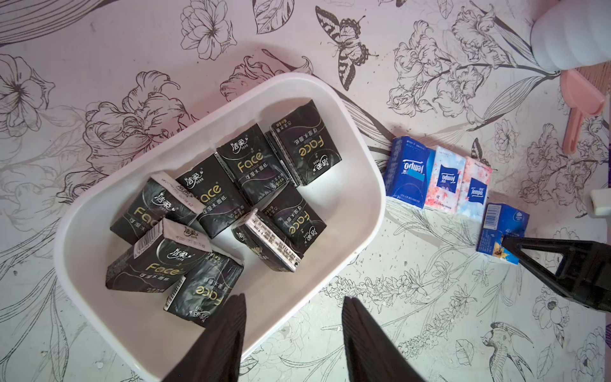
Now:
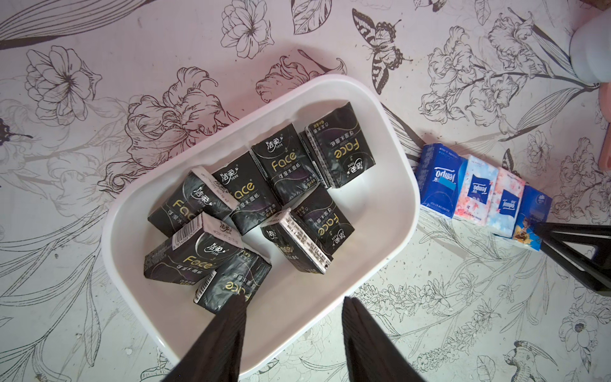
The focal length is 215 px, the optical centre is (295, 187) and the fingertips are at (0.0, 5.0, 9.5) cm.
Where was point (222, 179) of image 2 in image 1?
[187, 183]
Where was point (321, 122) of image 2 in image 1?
[284, 121]
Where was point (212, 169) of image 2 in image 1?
[176, 174]
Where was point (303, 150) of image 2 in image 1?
[270, 150]
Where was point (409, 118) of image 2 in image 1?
[377, 113]
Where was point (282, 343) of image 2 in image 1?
[253, 343]
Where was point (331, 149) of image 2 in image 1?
[295, 147]
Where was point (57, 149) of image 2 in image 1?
[9, 161]
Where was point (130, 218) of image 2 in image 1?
[87, 229]
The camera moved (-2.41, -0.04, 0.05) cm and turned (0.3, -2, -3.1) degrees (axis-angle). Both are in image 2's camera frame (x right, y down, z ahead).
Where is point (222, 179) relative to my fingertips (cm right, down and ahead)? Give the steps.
Same point in image 1: (187, 183)
Lens distortion: small
Corrected for the turn = (187, 183) rotated by (-0.3, 2, 3.1) degrees = (197, 179)
Shift in x = 197 - 222 = -25 px
Pixels from centre = 197 - 295 = -98 px
Depth = (focal length · move right - pixels from centre · move ahead) / shift = (215 · (-2.41) - (-98) · 0.05) / (-25) = (-518.15 - (-4.9)) / (-25) = -513.25 / (-25) = 20.5 cm
Right of the camera = (x - centre x) · depth / focal length = (222 - 295) · 20.5 / 215 = -7.0 cm
Down from the camera = (y - centre y) · depth / focal length = (179 - 187) · 20.5 / 215 = -0.8 cm
From the fingertips = (right, down, depth) - fingertips = (-7.0, -0.8, 20.5) - (0.0, 5.0, 9.5) = (-7.0, -5.8, 11.0) cm
Between the fingers? no
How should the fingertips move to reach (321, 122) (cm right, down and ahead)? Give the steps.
Same point in image 1: (284, 121)
Lens distortion: small
Corrected for the turn = (284, 121) rotated by (-0.3, 2, 3.1) degrees = (295, 122)
Shift in x = 295 - 321 = -26 px
Pixels from centre = 295 - 295 = 0 px
Depth = (focal length · move right - pixels from centre · move ahead) / shift = (215 · (-2.41) - 0 · 0.05) / (-26) = (-518.15 - 0) / (-26) = -518.15 / (-26) = 19.9 cm
Right of the camera ≈ 2.5 cm
Down from the camera ≈ -5.7 cm
From the fingertips = (right, down, depth) - fingertips = (2.5, -5.7, 19.9) - (0.0, 5.0, 9.5) = (2.5, -10.7, 10.4) cm
Between the fingers? no
